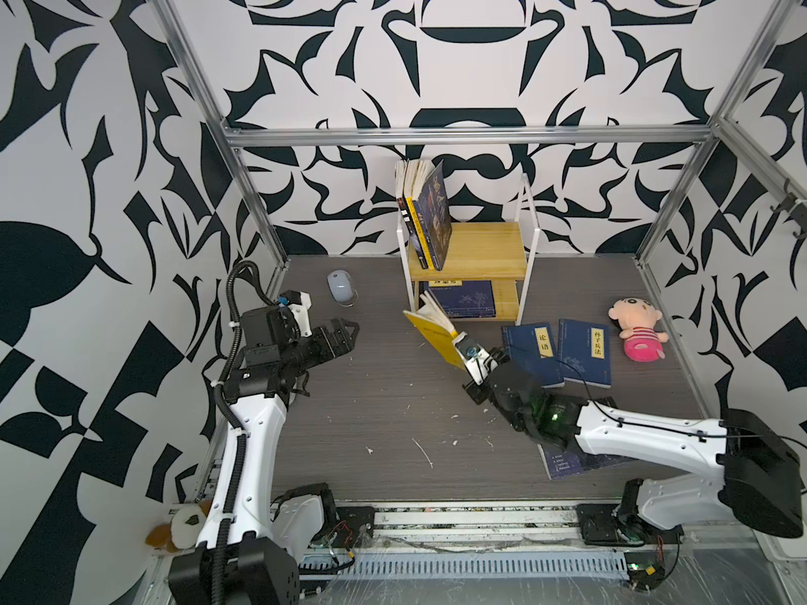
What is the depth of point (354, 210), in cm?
115.0
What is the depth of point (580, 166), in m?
1.06
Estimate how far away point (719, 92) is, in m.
0.90
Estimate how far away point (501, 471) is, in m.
0.82
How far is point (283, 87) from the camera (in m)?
0.88
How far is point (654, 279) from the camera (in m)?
1.25
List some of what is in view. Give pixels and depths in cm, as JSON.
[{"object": "black barcode book on shelf", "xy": [400, 166], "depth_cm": 84.7}]
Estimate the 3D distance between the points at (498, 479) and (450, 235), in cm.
58.8
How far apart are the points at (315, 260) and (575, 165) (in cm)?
85.5
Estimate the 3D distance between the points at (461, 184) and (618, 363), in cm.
65.2
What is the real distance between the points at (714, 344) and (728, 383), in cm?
10.1
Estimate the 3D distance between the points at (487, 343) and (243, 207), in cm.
78.6
